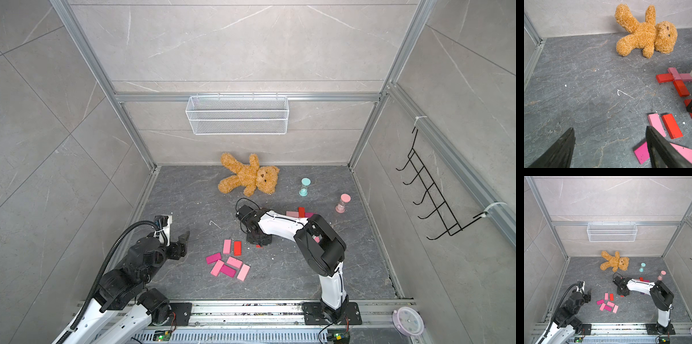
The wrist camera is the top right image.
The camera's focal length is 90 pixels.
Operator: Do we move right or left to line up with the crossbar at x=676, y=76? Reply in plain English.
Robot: Measured against the claw, the crossbar at x=676, y=76 lies right.
